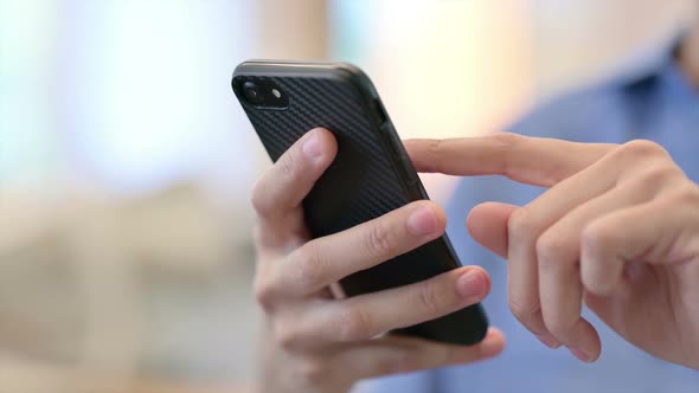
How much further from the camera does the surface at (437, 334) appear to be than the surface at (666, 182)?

5.0 in

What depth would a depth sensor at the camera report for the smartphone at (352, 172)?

18.3 in

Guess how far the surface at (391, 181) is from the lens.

17.9 in

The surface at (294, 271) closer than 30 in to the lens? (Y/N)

Y

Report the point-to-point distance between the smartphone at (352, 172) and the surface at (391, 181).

0.7 in

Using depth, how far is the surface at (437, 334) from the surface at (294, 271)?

3.5 in

